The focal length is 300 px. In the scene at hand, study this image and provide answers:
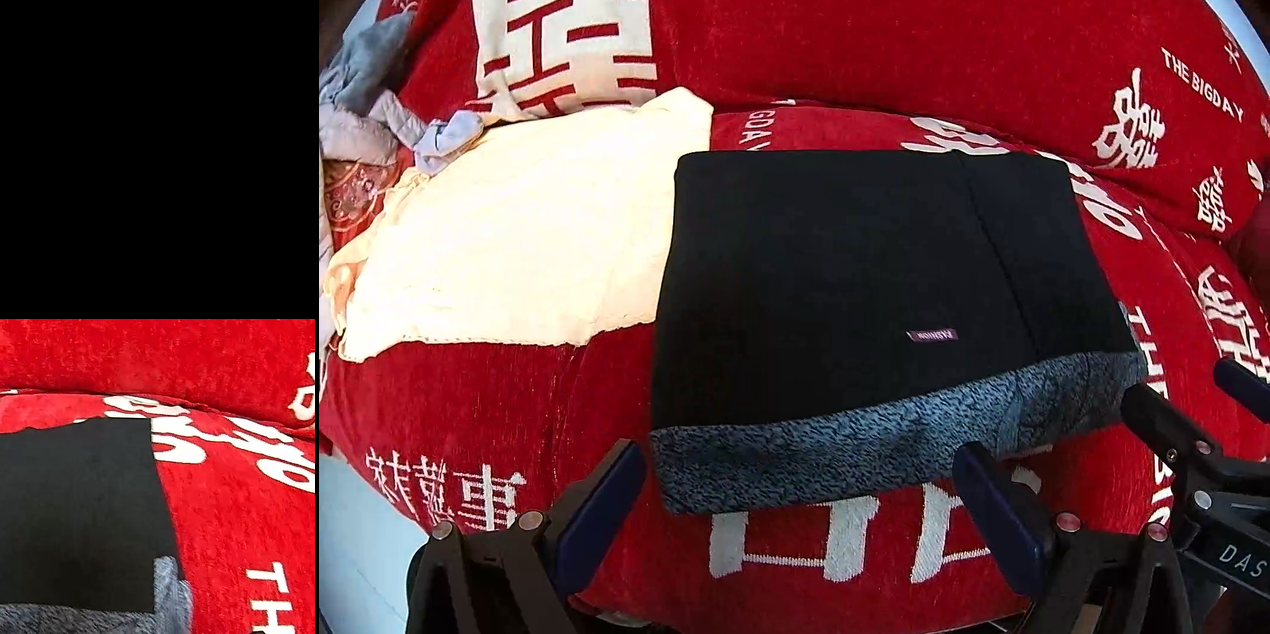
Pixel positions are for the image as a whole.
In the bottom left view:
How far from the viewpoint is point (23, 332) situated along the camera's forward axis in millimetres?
394

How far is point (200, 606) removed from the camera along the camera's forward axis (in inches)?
8.57

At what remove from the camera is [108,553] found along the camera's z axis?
16.9 centimetres

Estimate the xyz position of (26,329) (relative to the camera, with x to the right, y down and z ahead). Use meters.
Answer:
(-0.183, -0.237, 0.392)

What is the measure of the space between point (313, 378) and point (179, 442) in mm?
269

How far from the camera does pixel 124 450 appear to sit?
0.224m

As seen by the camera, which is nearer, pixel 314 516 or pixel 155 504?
pixel 155 504

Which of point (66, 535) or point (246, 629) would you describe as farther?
point (246, 629)

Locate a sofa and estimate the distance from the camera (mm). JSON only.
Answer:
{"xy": [218, 336], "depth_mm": 412}

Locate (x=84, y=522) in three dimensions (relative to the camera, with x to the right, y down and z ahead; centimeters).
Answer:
(-4.5, 2.8, 18.0)

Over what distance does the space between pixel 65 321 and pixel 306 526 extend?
1.366 ft

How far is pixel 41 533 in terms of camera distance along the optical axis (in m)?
0.168

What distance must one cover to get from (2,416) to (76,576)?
0.337 metres

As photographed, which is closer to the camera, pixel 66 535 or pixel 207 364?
pixel 66 535

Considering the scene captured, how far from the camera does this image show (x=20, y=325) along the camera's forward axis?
0.388 meters

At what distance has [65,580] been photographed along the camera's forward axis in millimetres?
151

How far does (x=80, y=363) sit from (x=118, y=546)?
1.152 feet

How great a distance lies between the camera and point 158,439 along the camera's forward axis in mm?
388
